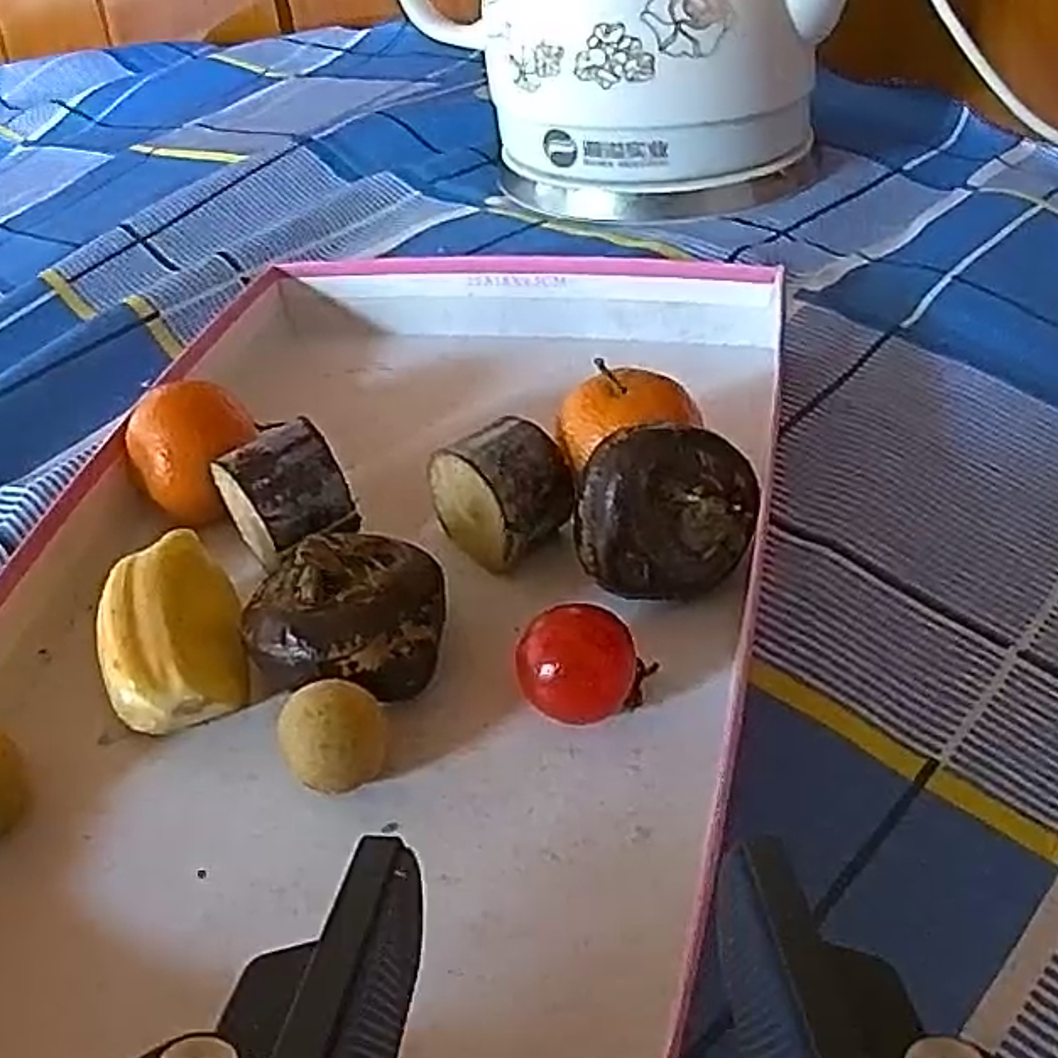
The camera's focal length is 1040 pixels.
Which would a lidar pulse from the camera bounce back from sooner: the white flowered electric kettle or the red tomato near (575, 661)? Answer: the red tomato
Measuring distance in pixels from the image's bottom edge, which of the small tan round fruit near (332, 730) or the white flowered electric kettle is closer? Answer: the small tan round fruit
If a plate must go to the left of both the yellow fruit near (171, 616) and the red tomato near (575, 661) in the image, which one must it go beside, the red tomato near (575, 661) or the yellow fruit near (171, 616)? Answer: the yellow fruit
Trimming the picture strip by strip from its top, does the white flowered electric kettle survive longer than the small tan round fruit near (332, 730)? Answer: no
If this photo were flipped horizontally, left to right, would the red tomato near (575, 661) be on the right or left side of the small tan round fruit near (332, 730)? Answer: left
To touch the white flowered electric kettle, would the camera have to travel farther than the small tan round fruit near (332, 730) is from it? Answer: yes
